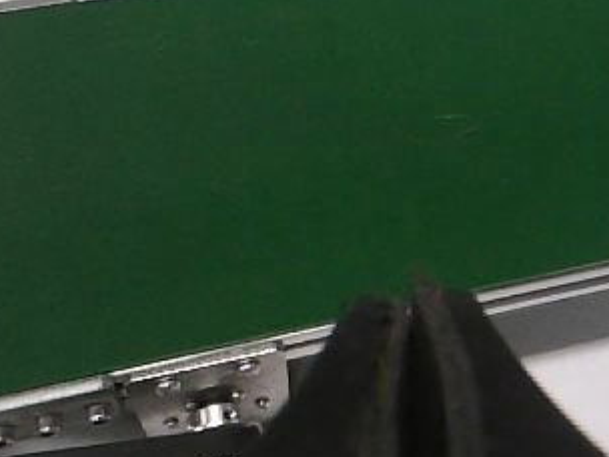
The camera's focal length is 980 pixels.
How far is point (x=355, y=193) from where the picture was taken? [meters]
0.332 meters
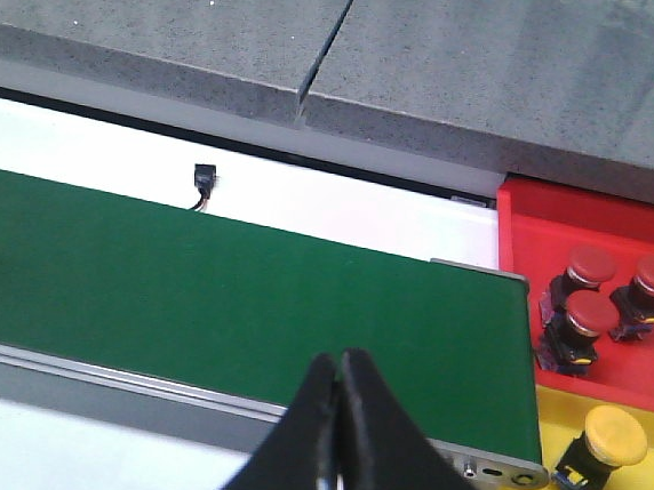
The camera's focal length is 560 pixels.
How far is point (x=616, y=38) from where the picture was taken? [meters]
0.742 meters
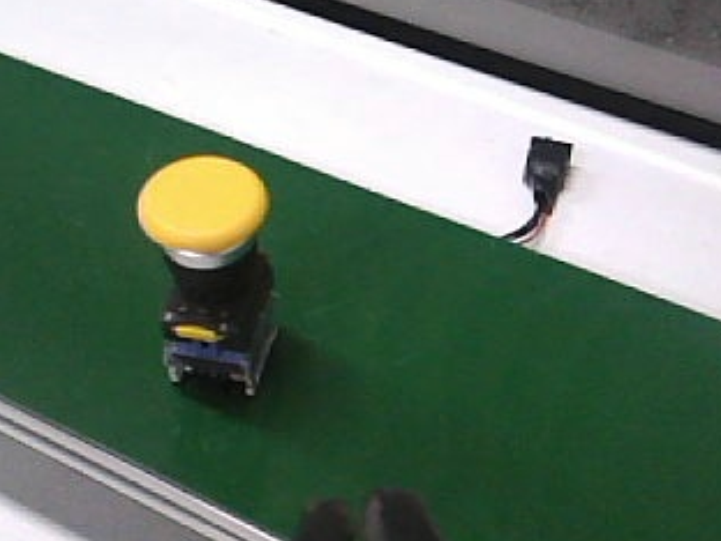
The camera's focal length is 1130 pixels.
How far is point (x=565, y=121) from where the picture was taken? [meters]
0.576 meters
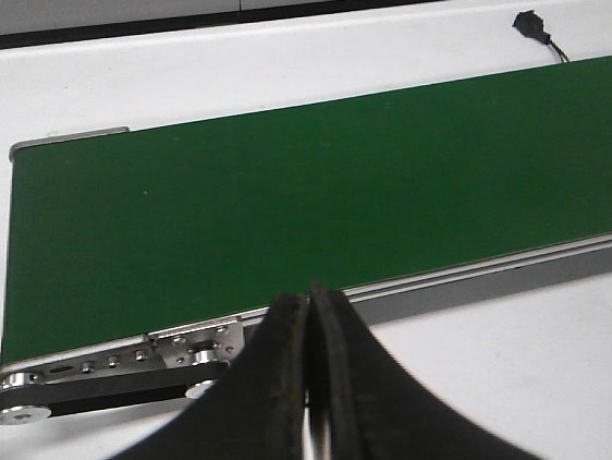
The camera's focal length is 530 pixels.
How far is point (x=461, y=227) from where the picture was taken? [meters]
0.341 meters
